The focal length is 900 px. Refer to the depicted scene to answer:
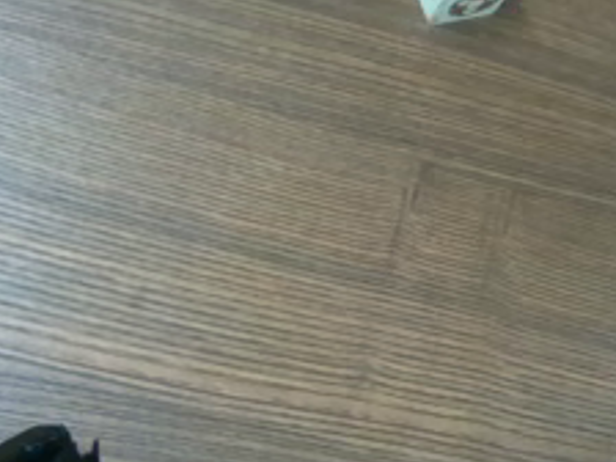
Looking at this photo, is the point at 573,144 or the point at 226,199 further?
the point at 573,144

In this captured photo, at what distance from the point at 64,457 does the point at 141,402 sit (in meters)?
0.20

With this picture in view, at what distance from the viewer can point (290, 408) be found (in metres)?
0.30

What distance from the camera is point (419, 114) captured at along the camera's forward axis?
330 mm

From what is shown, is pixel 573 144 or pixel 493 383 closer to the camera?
pixel 493 383

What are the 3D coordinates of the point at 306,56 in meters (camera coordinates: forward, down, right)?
(0.328, -0.063, 0.000)

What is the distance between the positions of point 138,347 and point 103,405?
0.02m

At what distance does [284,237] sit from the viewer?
12.35 inches

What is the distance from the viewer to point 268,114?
0.32 meters

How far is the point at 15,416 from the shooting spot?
29.3cm

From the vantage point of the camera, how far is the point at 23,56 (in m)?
0.32

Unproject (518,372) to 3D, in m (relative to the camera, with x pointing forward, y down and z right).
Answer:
(0.315, 0.051, 0.075)

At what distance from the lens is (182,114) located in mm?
318

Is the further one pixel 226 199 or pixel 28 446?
pixel 226 199

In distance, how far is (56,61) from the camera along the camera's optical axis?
316 mm

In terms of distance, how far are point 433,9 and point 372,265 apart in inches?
3.88

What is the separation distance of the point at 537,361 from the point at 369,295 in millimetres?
65

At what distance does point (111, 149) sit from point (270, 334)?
7.9 cm

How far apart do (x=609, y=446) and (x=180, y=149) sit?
183 mm

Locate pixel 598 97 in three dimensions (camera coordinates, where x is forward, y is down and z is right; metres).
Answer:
(0.342, -0.053, 0.115)

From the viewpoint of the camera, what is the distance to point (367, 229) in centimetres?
31.8

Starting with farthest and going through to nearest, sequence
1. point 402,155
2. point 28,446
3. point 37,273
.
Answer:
point 402,155, point 37,273, point 28,446

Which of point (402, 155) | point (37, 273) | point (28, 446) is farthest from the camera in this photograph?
point (402, 155)
